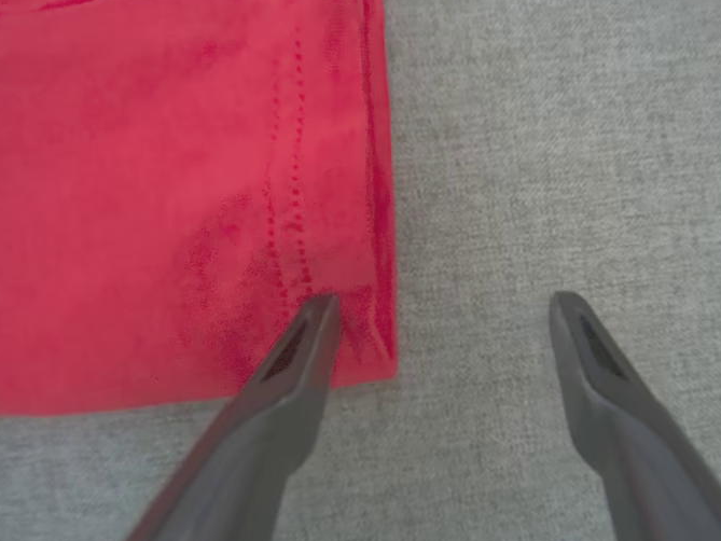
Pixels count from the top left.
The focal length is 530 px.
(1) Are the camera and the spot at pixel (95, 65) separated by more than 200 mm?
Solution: no
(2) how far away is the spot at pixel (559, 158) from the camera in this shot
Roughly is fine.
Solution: That's 108 mm.
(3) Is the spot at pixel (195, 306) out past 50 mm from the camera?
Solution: yes
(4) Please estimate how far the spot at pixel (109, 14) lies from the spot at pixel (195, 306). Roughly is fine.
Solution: roughly 64 mm
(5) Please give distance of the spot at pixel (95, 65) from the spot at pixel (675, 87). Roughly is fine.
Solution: Somewhere around 123 mm.
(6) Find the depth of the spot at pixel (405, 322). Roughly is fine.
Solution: Maybe 109 mm.
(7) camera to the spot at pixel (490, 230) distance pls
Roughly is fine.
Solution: I'd say 108 mm.
